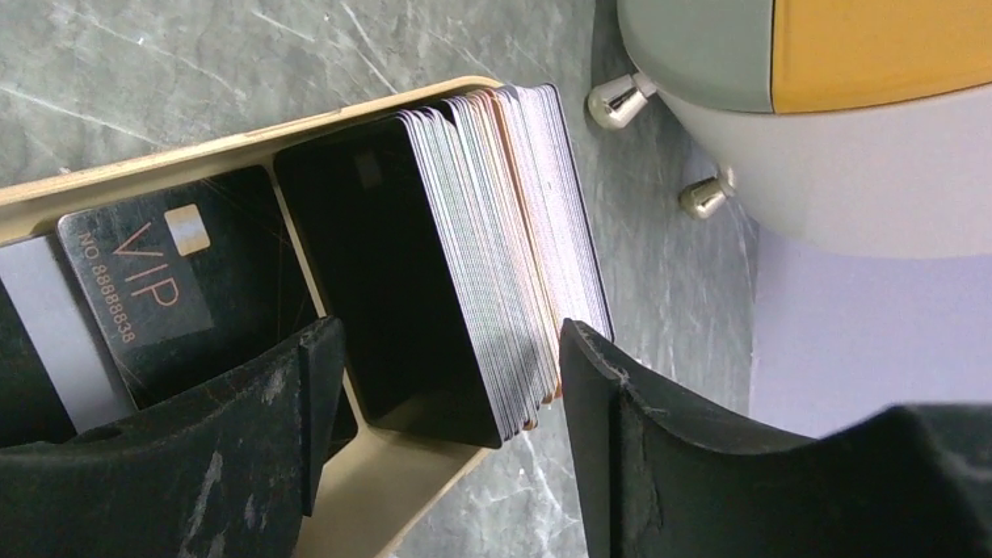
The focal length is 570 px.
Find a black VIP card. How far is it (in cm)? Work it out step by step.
Pixel: (181, 255)
Opposite edges: (94, 316), (288, 235)
Apparent size = √((288 − 94)² + (316 − 235)²) = 210 px
Actual size ≈ 5.0 cm
Distance = focal length × actual size ÷ apparent size = 570 × 5.0 ÷ 210 = 13.6 cm
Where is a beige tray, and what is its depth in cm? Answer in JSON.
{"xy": [390, 473], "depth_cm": 16.0}
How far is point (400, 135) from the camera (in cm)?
12.6
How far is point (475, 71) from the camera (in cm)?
23.5
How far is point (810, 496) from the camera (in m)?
0.045
